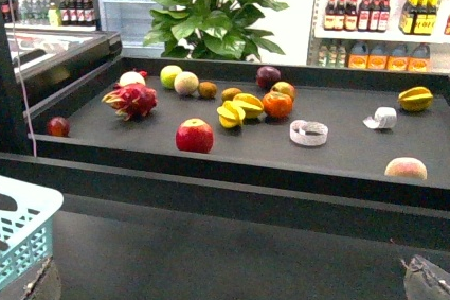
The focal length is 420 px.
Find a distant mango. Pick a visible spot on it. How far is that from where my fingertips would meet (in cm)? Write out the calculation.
Where the fingertips would meet: at (222, 266), depth ≈ 10.0 cm
Distant mango: at (416, 100), depth ≈ 122.5 cm
Ahead = object depth − fingertip depth = 122.5 − 10.0 = 112.5 cm
Right of the fingertips ≈ 65.7 cm
Down from the fingertips ≈ -23.1 cm
Distance = √(ahead² + right² + down²) = √(112.5² + 65.7² + (-23.1)²) = 132.3 cm
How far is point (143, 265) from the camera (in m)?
0.708
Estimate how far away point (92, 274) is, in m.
0.695
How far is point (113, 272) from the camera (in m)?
0.695
